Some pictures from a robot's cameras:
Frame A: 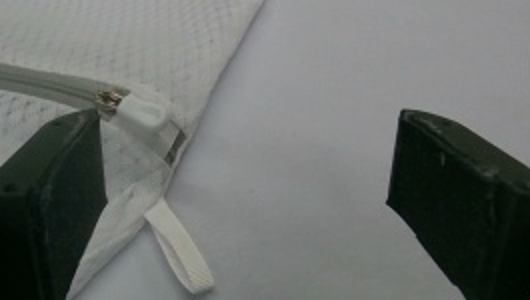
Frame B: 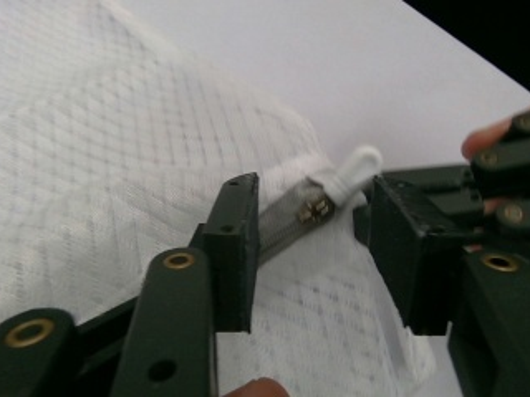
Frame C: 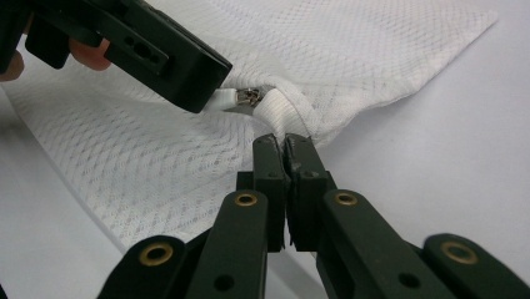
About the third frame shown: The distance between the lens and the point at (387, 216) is 13.1cm.
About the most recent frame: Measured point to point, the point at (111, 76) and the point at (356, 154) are 17.2cm apart.
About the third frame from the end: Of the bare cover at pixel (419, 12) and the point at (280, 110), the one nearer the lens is the point at (280, 110).
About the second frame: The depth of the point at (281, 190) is 16.1cm.
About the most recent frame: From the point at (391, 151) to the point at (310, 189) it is 10.2cm.
